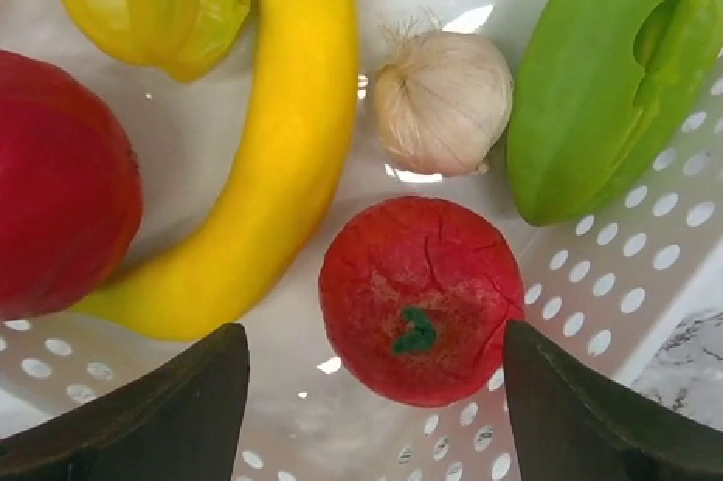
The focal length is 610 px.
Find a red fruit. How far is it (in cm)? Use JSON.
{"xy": [19, 193], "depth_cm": 14.1}
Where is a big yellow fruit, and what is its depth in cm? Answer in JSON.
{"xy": [202, 283], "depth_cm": 18.7}
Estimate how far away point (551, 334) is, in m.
0.189
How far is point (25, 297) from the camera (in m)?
0.153
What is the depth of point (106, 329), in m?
0.212
